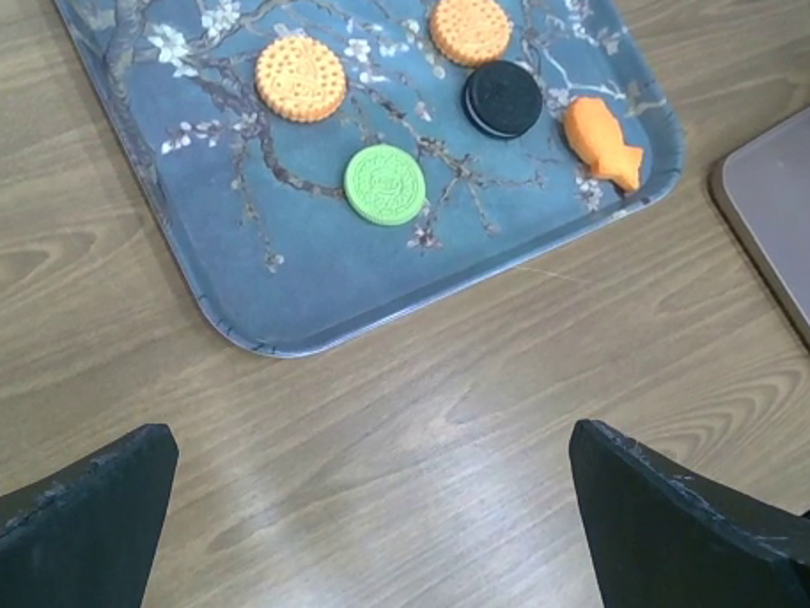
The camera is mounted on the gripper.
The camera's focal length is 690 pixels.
Scanning the image like a line of Arabic text, which would you come to first, the orange fish cookie at x=594, y=132 or the green disc cookie at x=385, y=188? the orange fish cookie
If the orange fish cookie at x=594, y=132 were pushed directly toward the centre of the photo, which way would it move in the image, left or right? left
